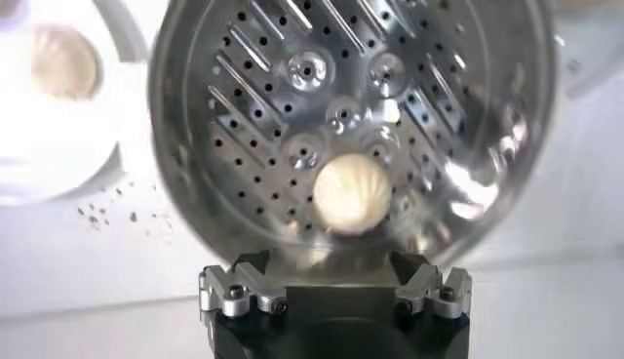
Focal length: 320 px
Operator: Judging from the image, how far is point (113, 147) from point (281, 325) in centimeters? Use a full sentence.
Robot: The actual distance between point (113, 147) and point (281, 325) is close to 38.6 cm.
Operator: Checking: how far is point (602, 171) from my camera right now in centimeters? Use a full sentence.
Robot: Seen from the camera, point (602, 171) lies at a depth of 60.0 cm.
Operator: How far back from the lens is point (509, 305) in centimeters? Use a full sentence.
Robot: The distance from the camera to point (509, 305) comes out to 46.0 cm.
